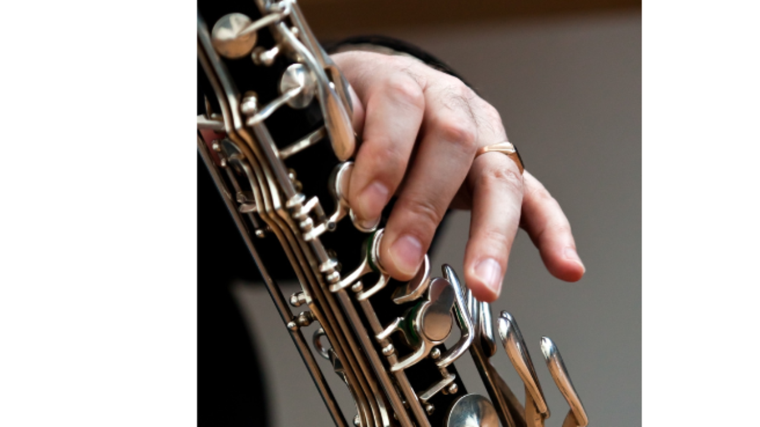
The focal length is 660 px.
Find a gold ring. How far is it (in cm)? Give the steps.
Location: (504, 150)
Edges: (478, 148), (521, 158)
Apparent size = √((521 − 478)² + (158 − 148)²) = 44 px
Physical size ≈ 2.0 cm
Distance = focal length × physical size / apparent size = 660 × 2.0 / 44 = 30.0 cm
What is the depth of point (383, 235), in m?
0.225
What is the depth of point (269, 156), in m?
0.203
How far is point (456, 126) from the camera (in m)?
0.245
